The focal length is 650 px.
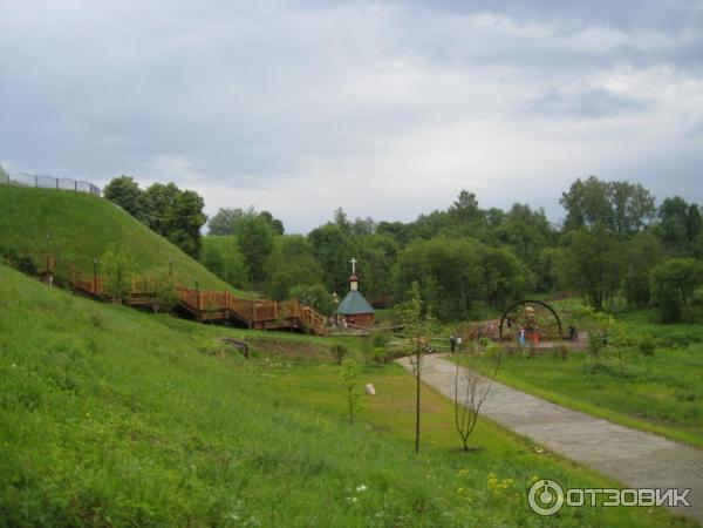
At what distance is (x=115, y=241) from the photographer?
39719 mm

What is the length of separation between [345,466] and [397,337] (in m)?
31.3

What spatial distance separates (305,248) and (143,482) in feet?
212

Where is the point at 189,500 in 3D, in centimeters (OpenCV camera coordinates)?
(-144, 210, 578)

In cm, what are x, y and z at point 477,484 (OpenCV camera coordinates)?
(187, 326, 965)

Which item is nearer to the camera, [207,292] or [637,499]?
[637,499]

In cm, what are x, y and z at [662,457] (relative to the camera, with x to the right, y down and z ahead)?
(582, 360, 1216)

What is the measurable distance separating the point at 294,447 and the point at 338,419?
5.81 metres

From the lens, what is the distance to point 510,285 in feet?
199

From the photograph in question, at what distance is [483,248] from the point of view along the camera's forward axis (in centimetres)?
6128

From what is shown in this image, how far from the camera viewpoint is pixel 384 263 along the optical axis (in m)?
72.6

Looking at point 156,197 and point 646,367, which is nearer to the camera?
point 646,367

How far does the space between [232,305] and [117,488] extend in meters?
28.5

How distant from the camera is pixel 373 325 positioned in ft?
158

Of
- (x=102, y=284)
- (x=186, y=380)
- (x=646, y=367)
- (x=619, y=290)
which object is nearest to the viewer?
(x=186, y=380)

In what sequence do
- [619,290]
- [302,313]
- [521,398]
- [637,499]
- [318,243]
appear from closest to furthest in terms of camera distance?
[637,499], [521,398], [302,313], [619,290], [318,243]

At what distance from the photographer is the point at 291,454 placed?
841 cm

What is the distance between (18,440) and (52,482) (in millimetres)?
1017

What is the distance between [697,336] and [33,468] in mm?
41687

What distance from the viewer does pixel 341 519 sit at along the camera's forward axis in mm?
6312

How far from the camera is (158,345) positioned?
15.8 metres

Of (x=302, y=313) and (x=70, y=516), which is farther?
(x=302, y=313)

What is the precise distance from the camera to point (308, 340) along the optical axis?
31.7 metres
